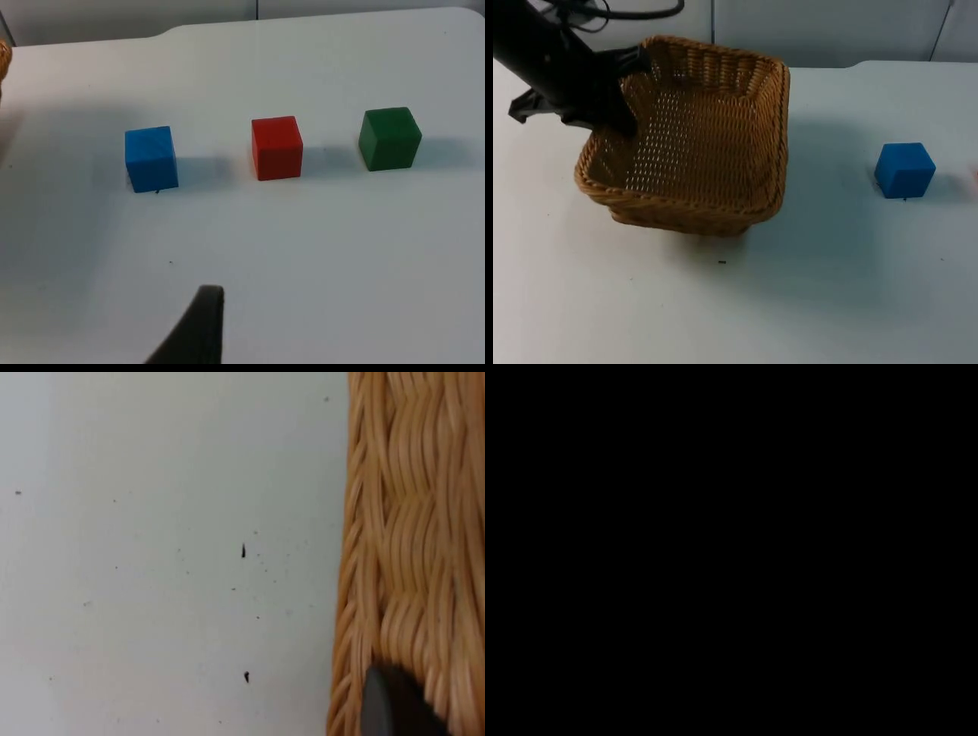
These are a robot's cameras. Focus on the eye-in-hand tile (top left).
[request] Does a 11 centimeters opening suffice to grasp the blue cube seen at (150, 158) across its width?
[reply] yes
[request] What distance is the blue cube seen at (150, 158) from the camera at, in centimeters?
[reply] 47.7 centimeters
